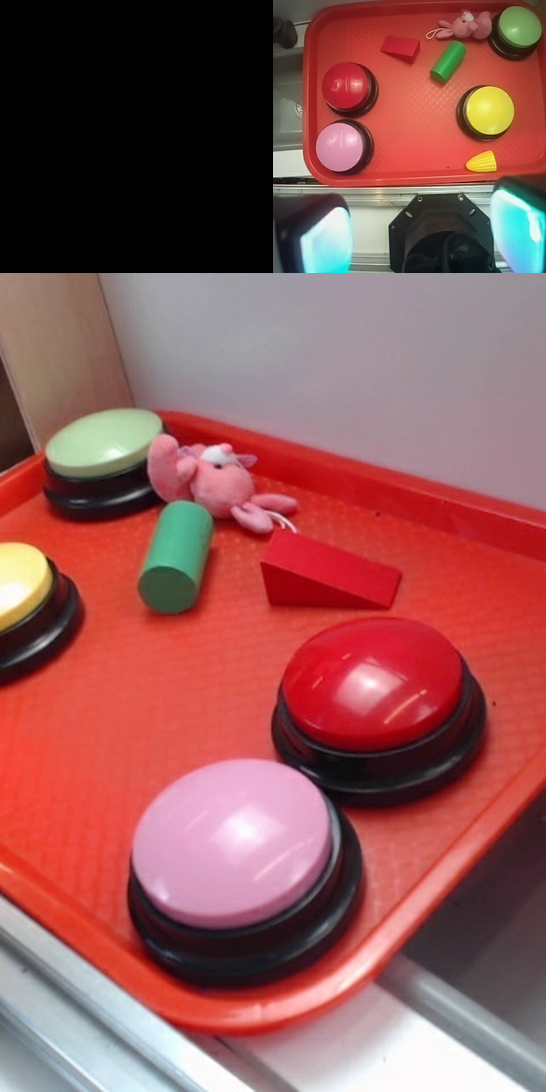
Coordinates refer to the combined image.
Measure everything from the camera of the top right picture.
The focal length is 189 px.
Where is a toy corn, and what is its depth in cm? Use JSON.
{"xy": [483, 162], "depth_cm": 28.7}
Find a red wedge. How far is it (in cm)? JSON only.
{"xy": [401, 47], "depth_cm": 29.5}
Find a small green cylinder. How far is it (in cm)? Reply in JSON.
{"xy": [447, 61], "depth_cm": 28.2}
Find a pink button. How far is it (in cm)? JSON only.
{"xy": [341, 146], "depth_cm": 26.2}
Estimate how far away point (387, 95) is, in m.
0.306
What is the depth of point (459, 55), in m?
0.288
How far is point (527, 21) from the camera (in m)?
0.279
